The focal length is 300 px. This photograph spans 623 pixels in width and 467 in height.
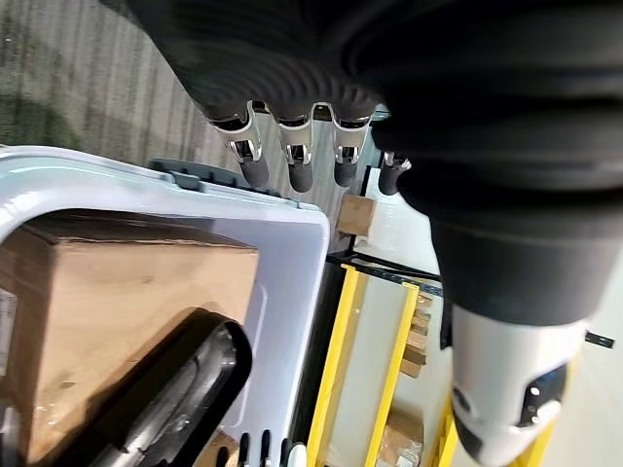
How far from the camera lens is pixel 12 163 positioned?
0.12 meters

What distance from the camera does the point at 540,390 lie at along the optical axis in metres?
0.06

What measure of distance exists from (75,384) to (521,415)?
0.20m

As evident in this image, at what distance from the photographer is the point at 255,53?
0.234 feet

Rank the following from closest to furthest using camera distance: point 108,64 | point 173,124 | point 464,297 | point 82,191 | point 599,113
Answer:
point 599,113, point 464,297, point 82,191, point 108,64, point 173,124

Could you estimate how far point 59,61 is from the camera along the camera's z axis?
48.9 centimetres

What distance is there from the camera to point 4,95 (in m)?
0.44

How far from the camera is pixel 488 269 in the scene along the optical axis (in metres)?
0.06

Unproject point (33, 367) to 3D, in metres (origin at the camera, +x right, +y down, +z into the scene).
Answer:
(-0.138, 0.056, 0.147)

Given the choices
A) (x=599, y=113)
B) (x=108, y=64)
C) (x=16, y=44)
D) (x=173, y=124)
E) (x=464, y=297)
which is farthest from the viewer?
(x=173, y=124)

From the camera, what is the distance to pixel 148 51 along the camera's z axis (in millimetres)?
605

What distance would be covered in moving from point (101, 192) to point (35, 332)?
2.94 inches

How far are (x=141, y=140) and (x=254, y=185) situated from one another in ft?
1.93

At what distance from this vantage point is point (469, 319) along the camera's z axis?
6.5cm

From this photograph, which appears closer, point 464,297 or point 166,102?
point 464,297

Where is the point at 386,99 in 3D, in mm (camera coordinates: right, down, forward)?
(14, -30, 61)

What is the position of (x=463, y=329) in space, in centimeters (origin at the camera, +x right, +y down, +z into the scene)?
(3.3, 1.7, 6.8)

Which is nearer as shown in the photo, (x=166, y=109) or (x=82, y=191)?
(x=82, y=191)

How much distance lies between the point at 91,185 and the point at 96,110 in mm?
560

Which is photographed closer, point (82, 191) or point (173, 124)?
point (82, 191)

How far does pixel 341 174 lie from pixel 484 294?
0.14m

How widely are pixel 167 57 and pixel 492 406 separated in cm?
11.7

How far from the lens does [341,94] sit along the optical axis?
0.292 ft
